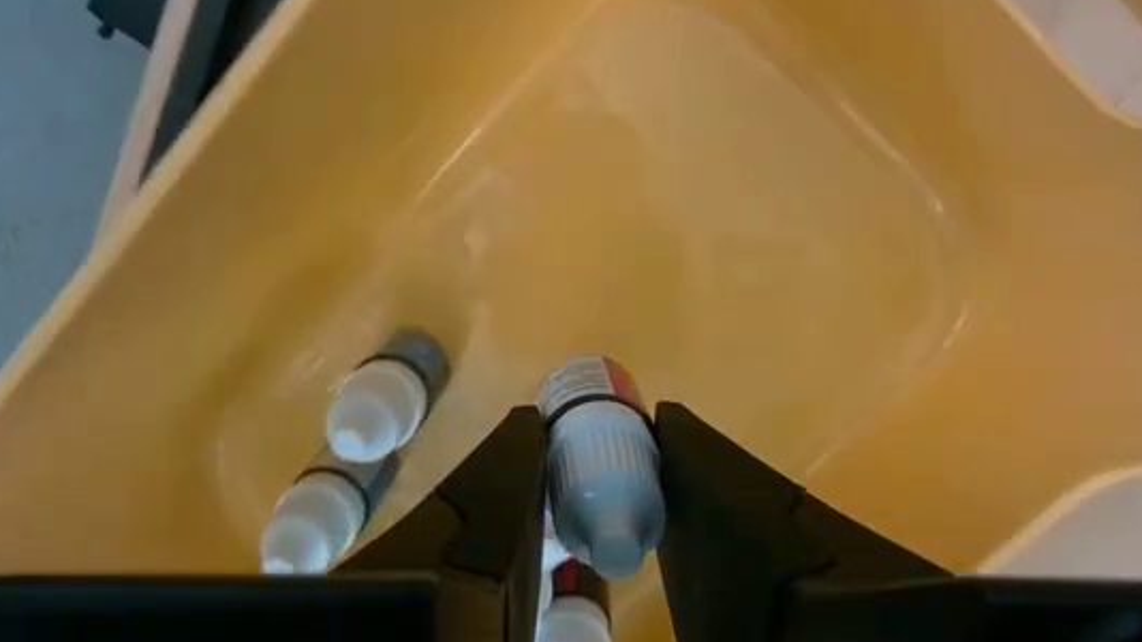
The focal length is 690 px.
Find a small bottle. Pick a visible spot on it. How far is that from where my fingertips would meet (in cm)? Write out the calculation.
Where the fingertips would meet: pixel (602, 437), depth ~ 11.0 cm
Small bottle: pixel (392, 386), depth ~ 14.0 cm
Forward = object depth - fingertip depth = 14.0 - 11.0 = 3.0 cm
Right of the fingertips ~ -3.9 cm
Down from the fingertips ~ -0.5 cm
Total distance = sqrt(forward**2 + right**2 + down**2) = sqrt(3.0**2 + (-3.9)**2 + (-0.5)**2) = 4.9 cm
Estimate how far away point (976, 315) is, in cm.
16.1
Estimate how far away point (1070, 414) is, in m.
0.130
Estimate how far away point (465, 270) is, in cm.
16.5
